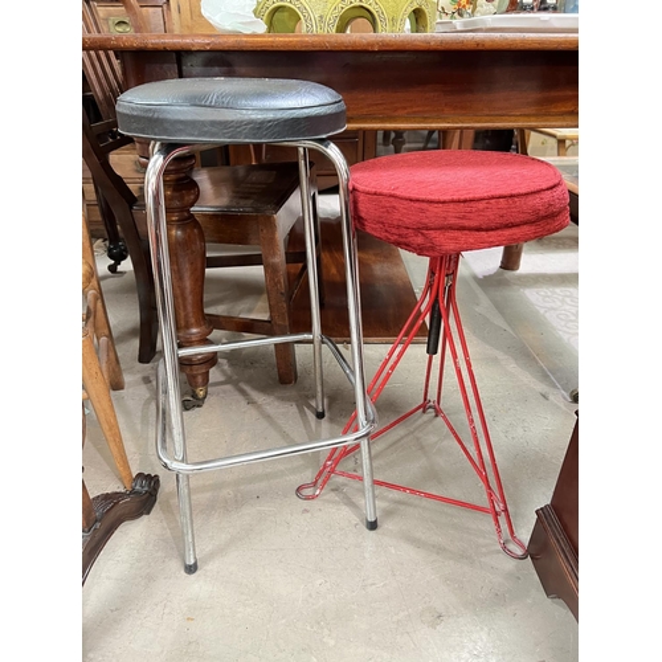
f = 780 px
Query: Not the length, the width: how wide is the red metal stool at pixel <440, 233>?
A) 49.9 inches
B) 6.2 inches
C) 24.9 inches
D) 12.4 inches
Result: D)
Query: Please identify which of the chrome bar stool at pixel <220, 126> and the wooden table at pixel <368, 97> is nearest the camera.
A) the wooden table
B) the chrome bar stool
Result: B)
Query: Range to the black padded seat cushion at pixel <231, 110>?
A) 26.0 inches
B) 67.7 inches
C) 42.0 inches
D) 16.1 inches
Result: C)
